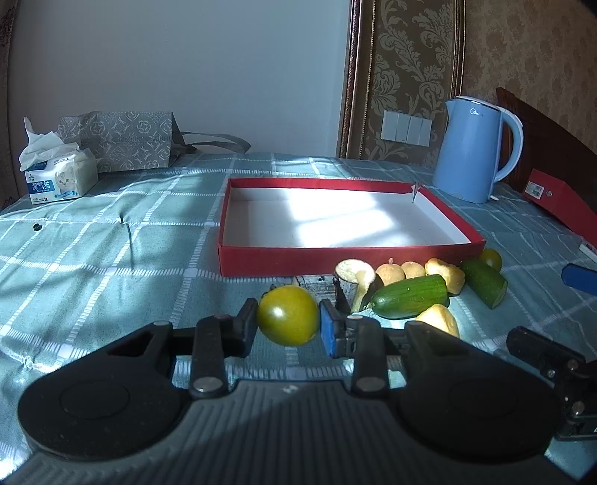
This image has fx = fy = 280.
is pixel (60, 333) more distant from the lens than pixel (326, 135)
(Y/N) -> N.
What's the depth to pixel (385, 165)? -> 69.0 cm.
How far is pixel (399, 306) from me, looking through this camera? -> 21.0 cm.
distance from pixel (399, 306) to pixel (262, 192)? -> 26.6 cm.
